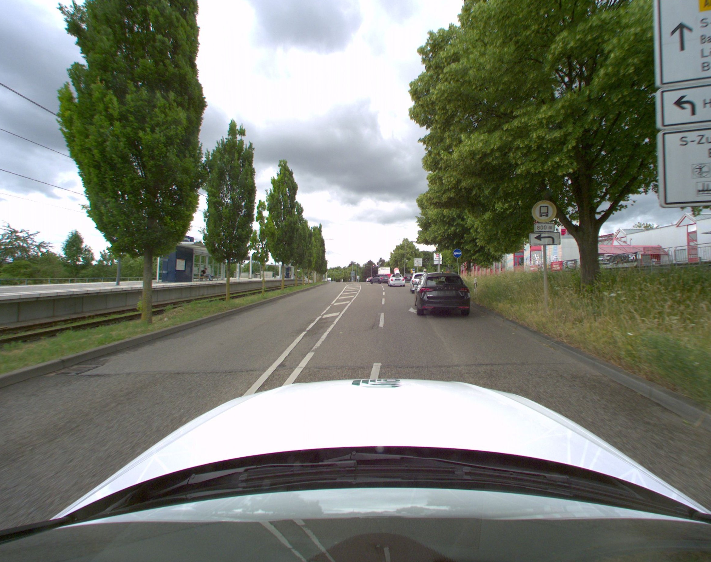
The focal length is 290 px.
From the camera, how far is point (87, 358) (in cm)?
576

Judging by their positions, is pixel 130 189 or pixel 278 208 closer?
pixel 130 189

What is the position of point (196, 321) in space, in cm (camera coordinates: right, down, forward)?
(-476, 117, 922)

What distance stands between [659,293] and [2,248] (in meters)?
68.7

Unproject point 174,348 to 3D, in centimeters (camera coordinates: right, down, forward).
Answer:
(-374, 137, 642)

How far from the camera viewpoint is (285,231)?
80.5 feet

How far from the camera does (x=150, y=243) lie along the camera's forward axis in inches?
352

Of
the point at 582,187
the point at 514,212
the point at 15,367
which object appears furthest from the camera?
the point at 514,212

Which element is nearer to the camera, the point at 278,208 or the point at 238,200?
the point at 238,200

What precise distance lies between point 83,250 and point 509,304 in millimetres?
37616

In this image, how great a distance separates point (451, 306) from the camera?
28.8 ft

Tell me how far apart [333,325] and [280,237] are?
57.4 feet

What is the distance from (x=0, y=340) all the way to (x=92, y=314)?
4.66 meters

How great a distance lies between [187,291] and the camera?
22011mm

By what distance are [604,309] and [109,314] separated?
17.6 metres

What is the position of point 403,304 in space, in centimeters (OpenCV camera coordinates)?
(227, 105, 1362)

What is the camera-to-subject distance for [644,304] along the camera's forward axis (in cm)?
541

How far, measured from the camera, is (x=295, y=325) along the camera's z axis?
875 cm

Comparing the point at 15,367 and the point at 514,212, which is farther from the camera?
the point at 514,212

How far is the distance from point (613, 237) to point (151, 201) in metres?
52.5

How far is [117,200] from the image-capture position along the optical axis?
8383 mm

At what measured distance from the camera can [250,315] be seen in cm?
1122

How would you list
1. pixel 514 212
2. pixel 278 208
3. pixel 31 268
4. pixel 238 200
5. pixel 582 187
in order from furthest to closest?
pixel 31 268 → pixel 278 208 → pixel 238 200 → pixel 514 212 → pixel 582 187
